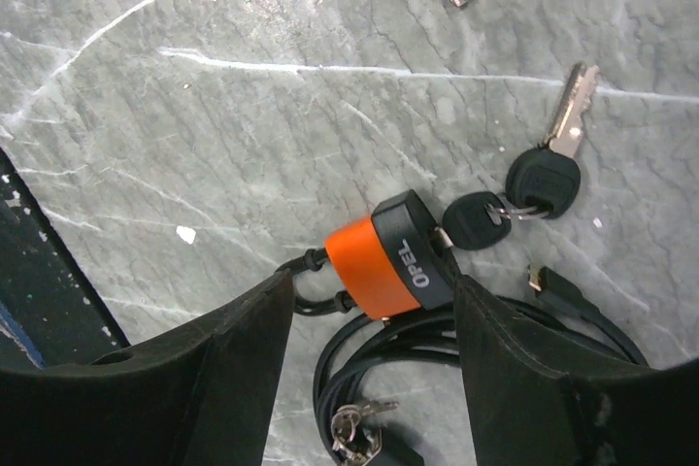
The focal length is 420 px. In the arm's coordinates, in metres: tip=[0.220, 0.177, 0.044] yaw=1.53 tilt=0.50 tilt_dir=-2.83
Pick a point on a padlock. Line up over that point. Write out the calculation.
Padlock: at (380, 267)
Going straight down, the gripper lands at: (379, 263)
Offset right in the image ≈ 0.000 m
Offset up in the image ≈ -0.002 m
Image right, in the arm's axes = (cos(yaw), sin(yaw)) = (cos(1.53), sin(1.53)) = (0.041, 0.999)
Image up, in the arm's axes = (-sin(yaw), cos(yaw)) = (-0.999, 0.041)
Move = offset right × image right + offset up × image up = 0.000 × (0.041, 0.999) + (-0.002) × (-0.999, 0.041) = (0.002, 0.000) m
Goal = tip + move = (0.220, 0.177) + (0.002, 0.000) = (0.222, 0.177) m
Distance to move = √(0.002² + 0.000²) = 0.002 m
Lined up before the move (within 0.02 m)? 0.002 < 0.02, so yes
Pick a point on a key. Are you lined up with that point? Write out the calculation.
Key: at (547, 175)
Going straight down, the gripper lands at: (379, 263)
Offset right in the image ≈ 0.059 m
Offset up in the image ≈ 0.034 m
Image right, in the arm's axes = (cos(yaw), sin(yaw)) = (cos(1.53), sin(1.53)) = (0.041, 0.999)
Image up, in the arm's axes = (-sin(yaw), cos(yaw)) = (-0.999, 0.041)
Move = offset right × image right + offset up × image up = 0.059 × (0.041, 0.999) + 0.034 × (-0.999, 0.041) = (-0.032, 0.060) m
Goal = tip + move = (0.220, 0.177) + (-0.032, 0.060) = (0.188, 0.237) m
Distance to move = √((-0.032)² + 0.060²) = 0.068 m
Lined up (within 0.02 m)? 0.068 ≥ 0.02, so no
